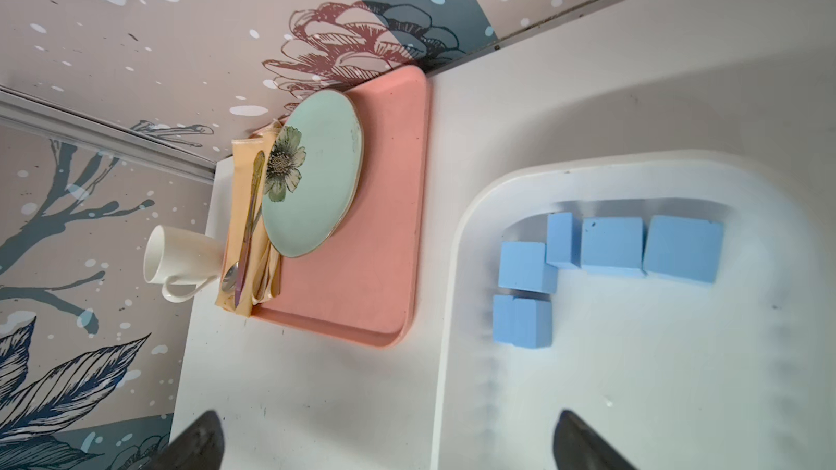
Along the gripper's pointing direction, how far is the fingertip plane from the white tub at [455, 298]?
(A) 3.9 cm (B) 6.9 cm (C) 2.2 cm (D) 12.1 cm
D

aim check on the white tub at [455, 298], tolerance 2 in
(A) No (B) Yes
A

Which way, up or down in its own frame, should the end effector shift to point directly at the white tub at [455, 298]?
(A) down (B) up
A

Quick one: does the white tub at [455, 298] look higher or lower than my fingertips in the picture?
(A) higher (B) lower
A

